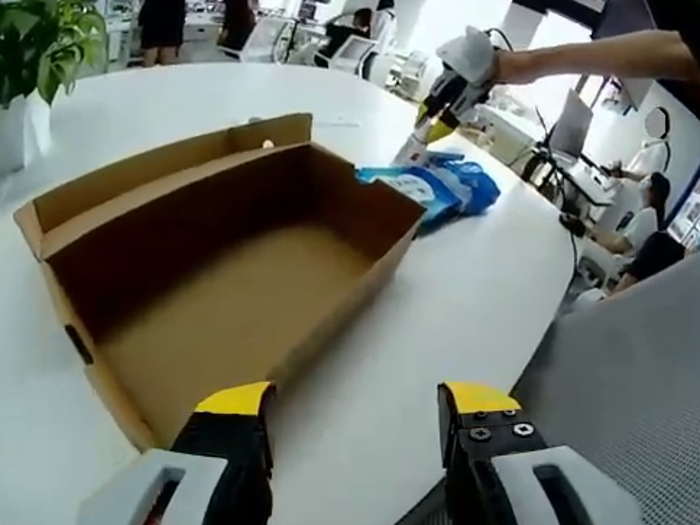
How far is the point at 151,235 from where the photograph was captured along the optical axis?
20.5 cm

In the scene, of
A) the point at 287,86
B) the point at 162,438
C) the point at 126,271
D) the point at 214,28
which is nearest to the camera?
the point at 162,438

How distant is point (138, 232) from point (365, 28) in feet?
10.312

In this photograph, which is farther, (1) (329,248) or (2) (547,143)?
(2) (547,143)

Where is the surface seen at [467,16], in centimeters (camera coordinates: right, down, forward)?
(198.2, -418.3, 364.9)

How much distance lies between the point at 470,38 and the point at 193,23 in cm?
289.3

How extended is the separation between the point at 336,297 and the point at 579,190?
0.856 m

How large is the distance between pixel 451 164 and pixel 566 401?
425 mm

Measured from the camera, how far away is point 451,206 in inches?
17.72

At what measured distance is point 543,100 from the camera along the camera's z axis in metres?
3.461

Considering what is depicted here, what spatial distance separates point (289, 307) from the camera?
269mm

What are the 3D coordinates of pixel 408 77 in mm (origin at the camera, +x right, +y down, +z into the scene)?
(901, -2893, 4083)

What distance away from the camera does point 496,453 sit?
0.063 m

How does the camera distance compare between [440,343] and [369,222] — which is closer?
[440,343]

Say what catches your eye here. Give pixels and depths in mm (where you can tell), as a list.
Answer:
- leafy green potted plant (2, 52)
- brown corrugated-cardboard shoe box (233, 269): 278 mm

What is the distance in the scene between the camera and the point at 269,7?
2910 mm

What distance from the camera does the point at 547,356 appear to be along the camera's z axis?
1.077 ft

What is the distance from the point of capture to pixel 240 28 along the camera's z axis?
6.138ft
